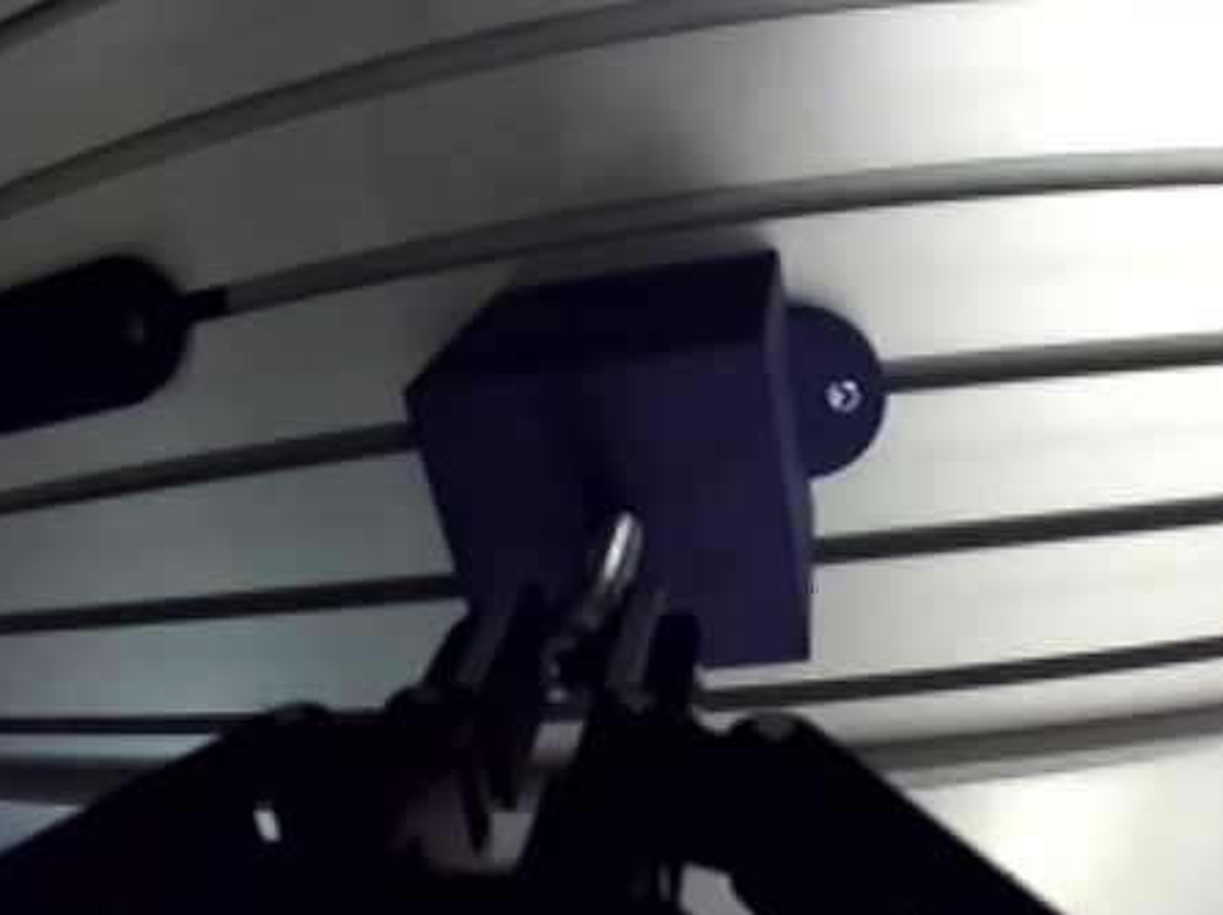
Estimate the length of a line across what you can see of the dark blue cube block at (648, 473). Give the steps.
True size ≈ 7.7 cm
Edges: (435, 501), (797, 454)
Size in pixels = √((797 − 435)² + (501 − 454)²) = 365 px
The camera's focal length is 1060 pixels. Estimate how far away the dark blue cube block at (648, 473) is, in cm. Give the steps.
Distance = focal length × true size / size in pixels = 1060 × 7.7 / 365 = 22.4 cm
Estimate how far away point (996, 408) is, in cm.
27.7
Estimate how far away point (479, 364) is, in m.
0.21
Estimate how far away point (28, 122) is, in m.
0.24
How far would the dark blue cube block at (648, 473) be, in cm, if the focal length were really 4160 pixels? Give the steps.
Distance = focal length × true size / size in pixels = 4160 × 7.7 / 365 = 87.8 cm
